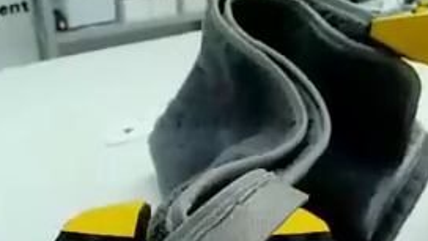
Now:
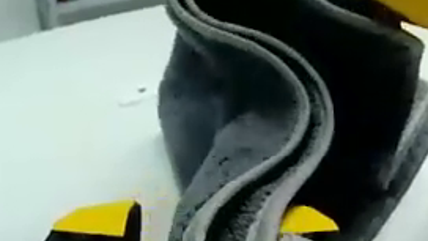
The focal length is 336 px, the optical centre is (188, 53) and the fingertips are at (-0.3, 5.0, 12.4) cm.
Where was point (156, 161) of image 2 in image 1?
[150, 196]
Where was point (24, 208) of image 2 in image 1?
[23, 231]
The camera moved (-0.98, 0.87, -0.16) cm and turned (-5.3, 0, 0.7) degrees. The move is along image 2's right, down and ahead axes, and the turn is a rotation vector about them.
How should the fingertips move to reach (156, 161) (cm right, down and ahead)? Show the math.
Match in image 1: (150, 196)
Lens distortion: too large to triangulate
Estimated depth ~ 24.8 cm
Right of the camera ~ -2.4 cm
Down from the camera ~ 8.2 cm
Offset = (right, down, depth) - fingertips = (-2.4, 8.2, 24.8) - (-0.3, 5.0, 12.4) = (-2.1, 3.2, 12.4) cm
Would the fingertips close on that exact spot? no
